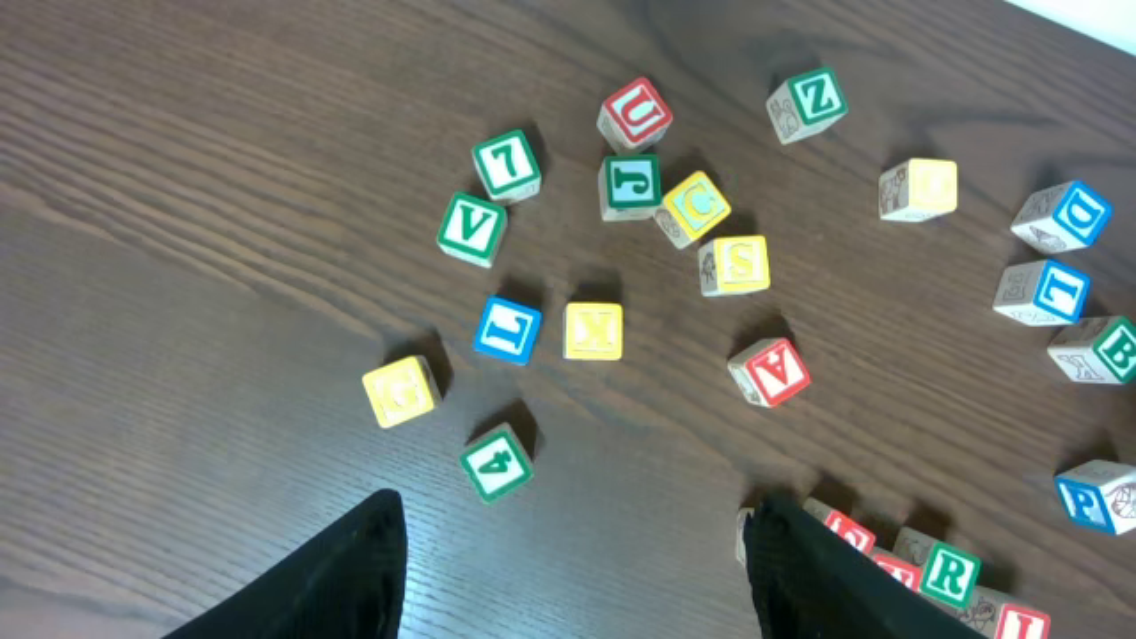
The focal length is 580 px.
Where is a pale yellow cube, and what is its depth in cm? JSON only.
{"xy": [735, 256], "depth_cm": 32.2}
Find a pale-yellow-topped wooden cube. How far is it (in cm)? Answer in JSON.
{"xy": [920, 183], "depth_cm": 33.3}
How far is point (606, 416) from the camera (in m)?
0.340
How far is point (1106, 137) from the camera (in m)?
0.377
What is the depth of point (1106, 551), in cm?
36.0
